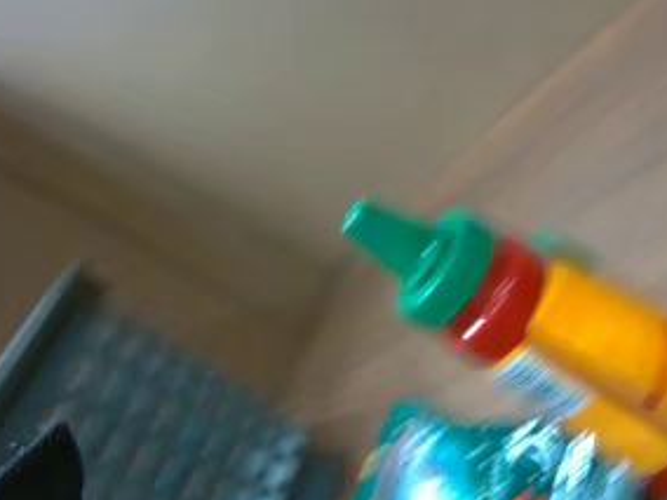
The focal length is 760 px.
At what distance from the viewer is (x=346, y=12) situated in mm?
758

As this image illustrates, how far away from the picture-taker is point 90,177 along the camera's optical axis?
43.90 inches

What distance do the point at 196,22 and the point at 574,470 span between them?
66.8 centimetres

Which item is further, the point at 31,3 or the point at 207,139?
the point at 207,139

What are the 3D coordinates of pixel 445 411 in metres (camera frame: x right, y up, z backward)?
(0.082, -0.116, -0.554)

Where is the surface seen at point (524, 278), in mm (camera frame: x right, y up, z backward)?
(61, -9, -237)

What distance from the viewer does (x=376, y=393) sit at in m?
0.707

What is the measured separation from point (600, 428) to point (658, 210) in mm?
218

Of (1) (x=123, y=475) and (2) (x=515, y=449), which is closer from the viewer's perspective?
(2) (x=515, y=449)

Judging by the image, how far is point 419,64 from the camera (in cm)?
77.6

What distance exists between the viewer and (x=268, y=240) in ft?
3.844

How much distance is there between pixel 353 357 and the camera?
0.827 meters

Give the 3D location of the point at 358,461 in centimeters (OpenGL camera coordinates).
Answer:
(2.4, -17.8, -66.4)

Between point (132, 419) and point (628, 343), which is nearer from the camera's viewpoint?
point (628, 343)

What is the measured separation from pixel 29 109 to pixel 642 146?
2.897 feet

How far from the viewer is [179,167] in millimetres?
1114

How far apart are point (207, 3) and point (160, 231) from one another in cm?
39.8

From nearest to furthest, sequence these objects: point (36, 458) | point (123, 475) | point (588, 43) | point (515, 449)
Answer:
point (36, 458)
point (515, 449)
point (123, 475)
point (588, 43)

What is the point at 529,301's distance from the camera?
0.236m

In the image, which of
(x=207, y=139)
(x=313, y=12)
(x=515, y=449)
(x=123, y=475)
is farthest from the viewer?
(x=207, y=139)

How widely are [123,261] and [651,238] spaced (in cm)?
82.6

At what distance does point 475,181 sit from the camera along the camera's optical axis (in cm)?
76.3

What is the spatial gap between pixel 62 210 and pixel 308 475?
1.956 ft
